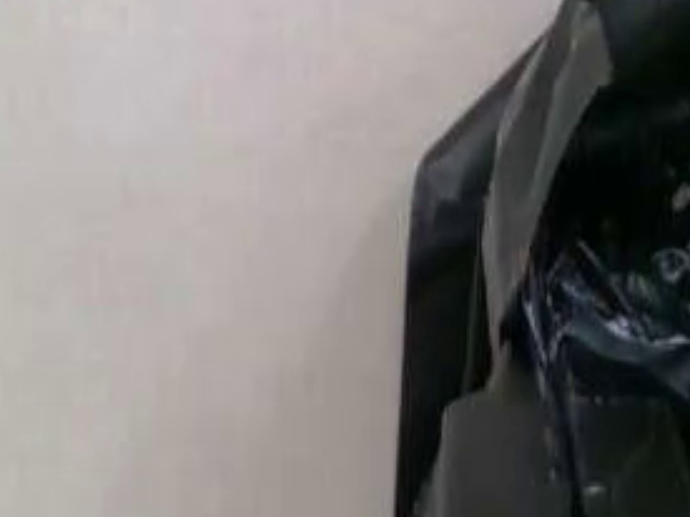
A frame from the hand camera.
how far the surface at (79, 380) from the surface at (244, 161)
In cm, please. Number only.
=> 8.4
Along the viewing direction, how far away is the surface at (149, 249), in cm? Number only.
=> 28.3
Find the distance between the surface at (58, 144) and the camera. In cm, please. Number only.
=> 27.2
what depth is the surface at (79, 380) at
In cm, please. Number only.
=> 29.6
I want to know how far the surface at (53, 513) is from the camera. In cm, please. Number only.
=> 31.1
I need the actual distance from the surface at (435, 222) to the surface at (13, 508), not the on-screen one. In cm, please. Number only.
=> 17.3
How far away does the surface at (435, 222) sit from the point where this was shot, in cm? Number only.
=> 27.1
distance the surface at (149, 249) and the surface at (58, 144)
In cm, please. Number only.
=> 3.6
